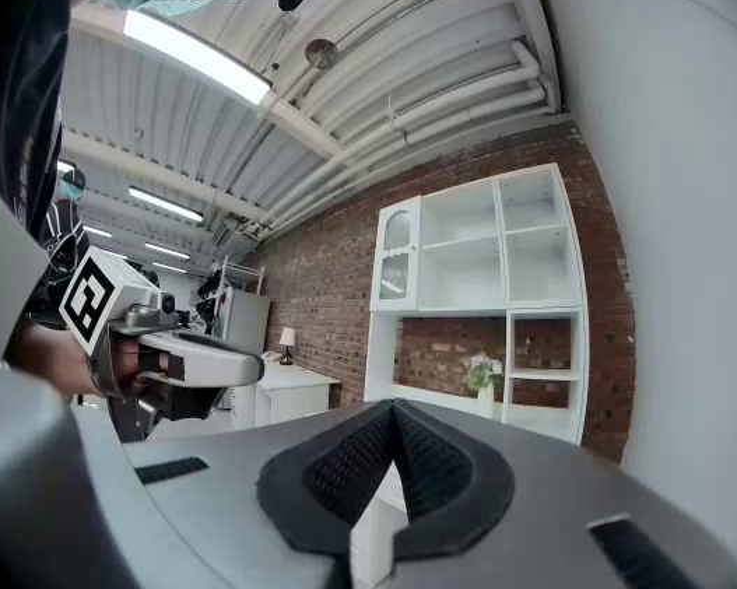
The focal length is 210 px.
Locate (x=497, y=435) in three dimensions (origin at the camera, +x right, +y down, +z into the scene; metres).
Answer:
(0.043, 0.049, 0.056)

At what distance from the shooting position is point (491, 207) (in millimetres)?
1047

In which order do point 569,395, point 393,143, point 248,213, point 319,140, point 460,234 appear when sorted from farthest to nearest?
point 248,213 > point 319,140 > point 393,143 > point 460,234 > point 569,395

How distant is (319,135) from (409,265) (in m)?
1.574

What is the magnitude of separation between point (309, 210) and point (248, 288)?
2084mm

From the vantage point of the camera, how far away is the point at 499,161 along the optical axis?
115.1cm

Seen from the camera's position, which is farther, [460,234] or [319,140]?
[319,140]

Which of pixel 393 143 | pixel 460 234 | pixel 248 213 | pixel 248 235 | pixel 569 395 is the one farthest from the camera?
pixel 248 235

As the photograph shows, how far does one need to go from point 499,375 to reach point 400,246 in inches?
32.21

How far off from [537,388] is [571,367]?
0.221m

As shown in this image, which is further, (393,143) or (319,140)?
(319,140)

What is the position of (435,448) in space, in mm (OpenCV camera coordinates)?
(23, 56, 63)

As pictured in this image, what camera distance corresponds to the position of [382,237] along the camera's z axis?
4.114 ft

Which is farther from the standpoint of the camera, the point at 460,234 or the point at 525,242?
the point at 460,234

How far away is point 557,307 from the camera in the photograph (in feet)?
1.947

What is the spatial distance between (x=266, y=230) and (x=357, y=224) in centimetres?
187.9

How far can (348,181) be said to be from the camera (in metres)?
2.019

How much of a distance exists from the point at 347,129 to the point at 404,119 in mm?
805

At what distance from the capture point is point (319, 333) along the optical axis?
203.5 cm

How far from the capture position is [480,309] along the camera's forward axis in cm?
80.1

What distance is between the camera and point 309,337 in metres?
2.131

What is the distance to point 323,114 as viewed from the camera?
162.8 centimetres

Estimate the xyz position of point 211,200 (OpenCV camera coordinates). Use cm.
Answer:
(-241.0, -140.9, 273.1)
